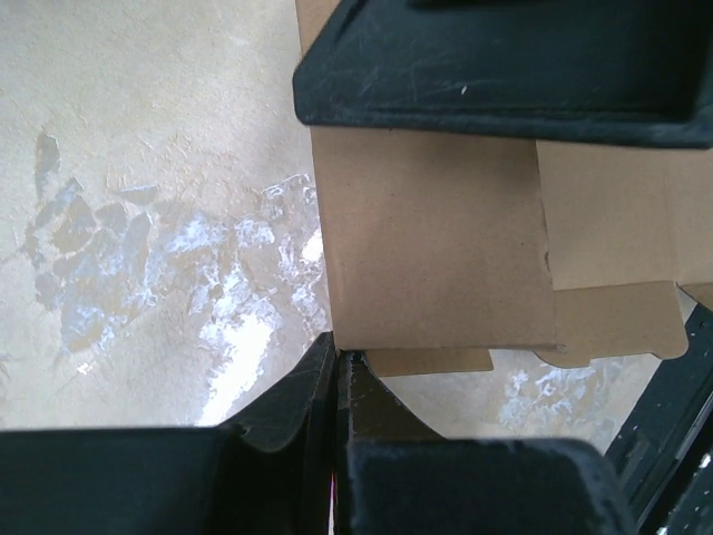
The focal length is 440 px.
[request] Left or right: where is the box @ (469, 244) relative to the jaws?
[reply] right
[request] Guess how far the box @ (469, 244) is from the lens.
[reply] approx. 11.8 cm
